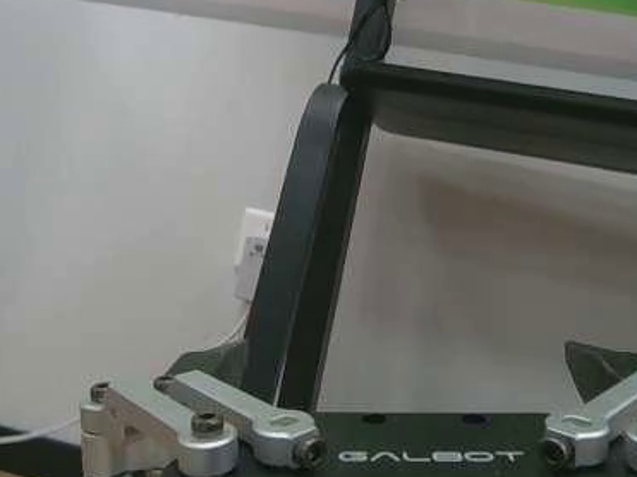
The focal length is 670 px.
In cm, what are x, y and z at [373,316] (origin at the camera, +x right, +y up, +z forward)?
(7.4, -10.4, 90.2)

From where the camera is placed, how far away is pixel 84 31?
0.998 m

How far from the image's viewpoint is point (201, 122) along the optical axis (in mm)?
958

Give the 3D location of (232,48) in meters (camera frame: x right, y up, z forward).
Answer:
(-0.120, 0.268, 0.949)

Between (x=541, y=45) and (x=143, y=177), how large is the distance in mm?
581

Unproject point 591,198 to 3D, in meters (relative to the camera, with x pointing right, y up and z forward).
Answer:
(0.353, 0.052, 0.842)

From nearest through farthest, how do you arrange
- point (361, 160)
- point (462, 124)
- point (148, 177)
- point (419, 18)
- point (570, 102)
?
1. point (570, 102)
2. point (462, 124)
3. point (361, 160)
4. point (419, 18)
5. point (148, 177)

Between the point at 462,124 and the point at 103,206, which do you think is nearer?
the point at 462,124

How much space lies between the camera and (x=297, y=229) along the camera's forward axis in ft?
2.142

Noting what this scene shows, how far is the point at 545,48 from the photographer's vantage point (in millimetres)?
856

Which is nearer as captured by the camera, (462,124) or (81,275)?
(462,124)

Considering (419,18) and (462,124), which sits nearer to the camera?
(462,124)

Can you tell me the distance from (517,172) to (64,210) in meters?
0.644

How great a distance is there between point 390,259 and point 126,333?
389 mm

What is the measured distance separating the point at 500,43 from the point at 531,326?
377 mm

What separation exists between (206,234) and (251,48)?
10.54 inches

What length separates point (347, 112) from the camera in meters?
0.697

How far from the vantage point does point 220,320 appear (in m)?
0.947

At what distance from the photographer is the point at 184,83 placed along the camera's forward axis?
37.95 inches

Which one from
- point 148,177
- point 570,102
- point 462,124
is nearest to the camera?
point 570,102

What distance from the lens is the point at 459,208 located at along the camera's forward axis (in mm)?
878

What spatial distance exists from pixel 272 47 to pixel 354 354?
1.439 feet

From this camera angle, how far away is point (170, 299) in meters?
0.964
